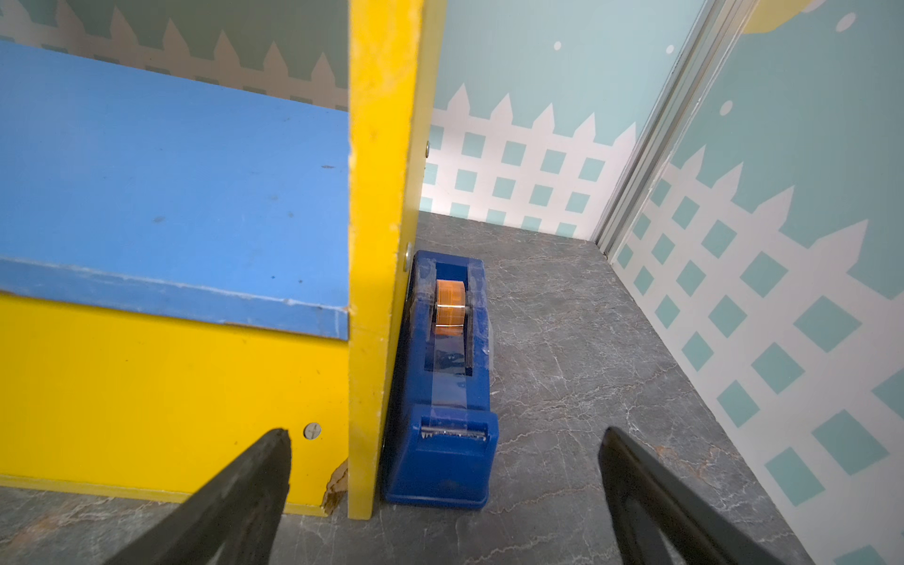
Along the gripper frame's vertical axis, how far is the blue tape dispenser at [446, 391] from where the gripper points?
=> 0.047 m down.
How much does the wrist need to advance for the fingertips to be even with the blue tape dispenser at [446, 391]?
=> Approx. 0.070 m.
